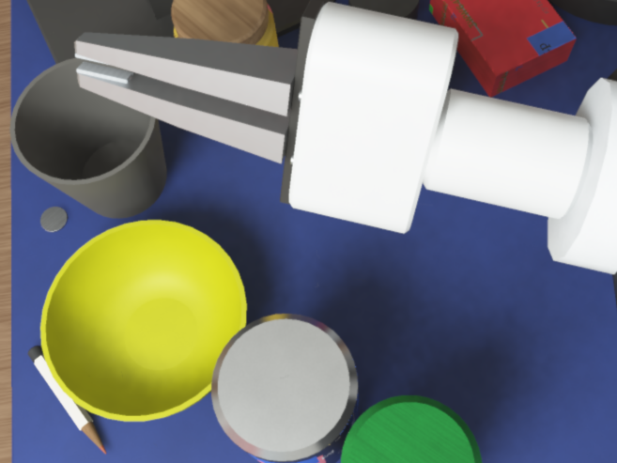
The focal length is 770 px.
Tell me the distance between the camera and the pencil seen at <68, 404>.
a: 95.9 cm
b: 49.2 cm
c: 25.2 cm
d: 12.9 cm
b: 49.2 cm

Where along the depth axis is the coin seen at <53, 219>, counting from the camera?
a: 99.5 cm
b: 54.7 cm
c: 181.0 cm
b: 54.7 cm

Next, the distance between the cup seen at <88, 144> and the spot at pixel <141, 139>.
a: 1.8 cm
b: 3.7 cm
b: 3.7 cm

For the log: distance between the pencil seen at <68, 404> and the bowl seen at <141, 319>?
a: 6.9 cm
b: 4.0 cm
a: 6.9 cm

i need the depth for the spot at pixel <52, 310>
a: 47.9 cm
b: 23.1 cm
a: 47.9 cm

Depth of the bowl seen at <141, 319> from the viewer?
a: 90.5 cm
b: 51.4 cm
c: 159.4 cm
b: 51.4 cm

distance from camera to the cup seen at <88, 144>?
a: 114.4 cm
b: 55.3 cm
b: 55.3 cm

